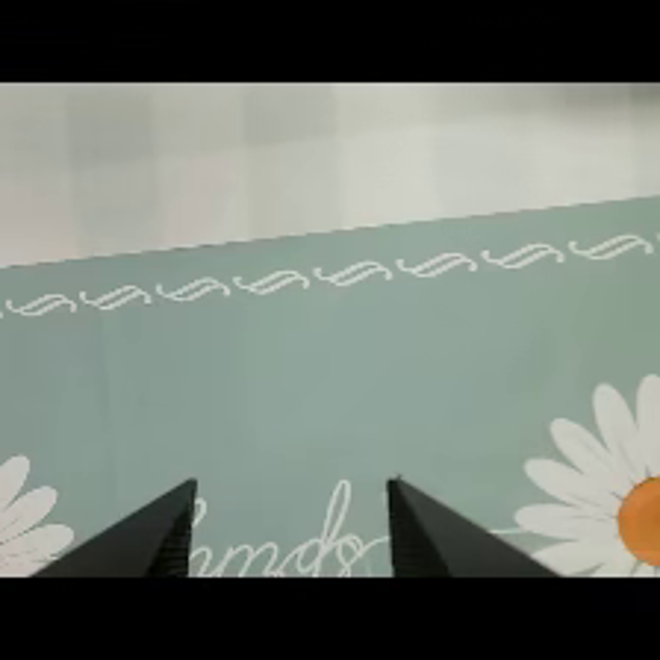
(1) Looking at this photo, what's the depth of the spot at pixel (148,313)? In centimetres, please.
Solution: 31 cm
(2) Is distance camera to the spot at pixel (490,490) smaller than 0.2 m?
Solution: Nope
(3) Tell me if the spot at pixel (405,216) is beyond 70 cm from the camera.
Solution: Nope
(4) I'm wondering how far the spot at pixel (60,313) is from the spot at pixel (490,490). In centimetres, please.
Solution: 21 cm
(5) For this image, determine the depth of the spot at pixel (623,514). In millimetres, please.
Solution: 289 mm
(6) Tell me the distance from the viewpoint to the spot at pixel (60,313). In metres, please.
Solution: 0.31 m
